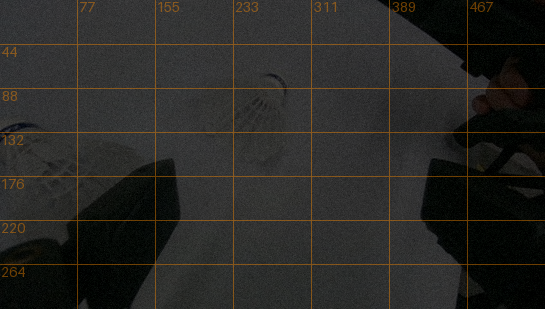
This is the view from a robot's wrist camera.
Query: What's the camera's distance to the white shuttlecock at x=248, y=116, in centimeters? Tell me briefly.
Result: 23 centimetres from the camera.
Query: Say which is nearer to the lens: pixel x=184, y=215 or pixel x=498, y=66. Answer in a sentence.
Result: Pixel x=184, y=215 sits closer.
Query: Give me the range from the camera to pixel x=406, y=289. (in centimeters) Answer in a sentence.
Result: Its depth is about 20 centimetres.
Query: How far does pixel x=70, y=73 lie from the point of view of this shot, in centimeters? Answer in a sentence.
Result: I'd estimate 20 centimetres.
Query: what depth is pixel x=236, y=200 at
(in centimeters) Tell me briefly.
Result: Somewhere near 19 centimetres.
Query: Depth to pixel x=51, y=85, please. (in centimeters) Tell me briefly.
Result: 19 centimetres.
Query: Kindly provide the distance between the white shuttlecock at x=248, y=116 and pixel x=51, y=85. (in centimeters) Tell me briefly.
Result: ~14 centimetres
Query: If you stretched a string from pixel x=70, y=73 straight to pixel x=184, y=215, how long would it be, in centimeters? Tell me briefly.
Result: Somewhere around 14 centimetres.
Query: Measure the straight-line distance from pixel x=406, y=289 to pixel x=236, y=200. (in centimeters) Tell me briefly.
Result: Around 14 centimetres.
